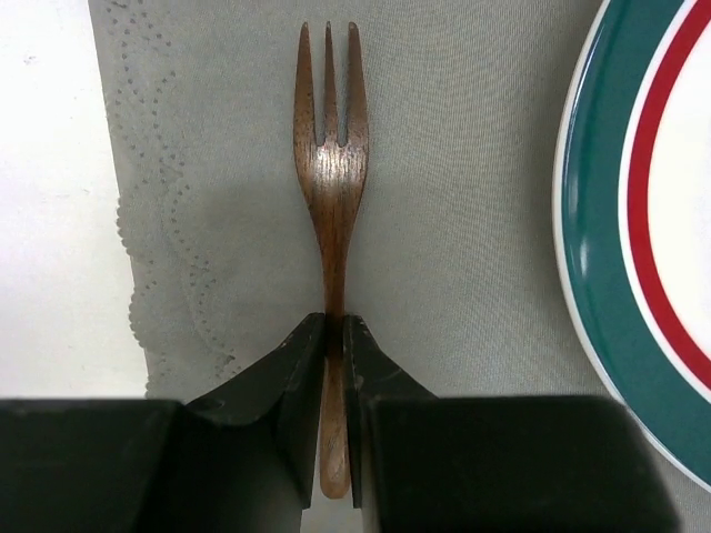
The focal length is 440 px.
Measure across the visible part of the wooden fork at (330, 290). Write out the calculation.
Actual span ≈ 16.3 cm
Edge pixels: (330, 28), (330, 496)
Apparent span = 496 - 28 = 468 px
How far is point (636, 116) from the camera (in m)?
0.110
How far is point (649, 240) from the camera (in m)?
0.119
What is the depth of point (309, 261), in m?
0.153
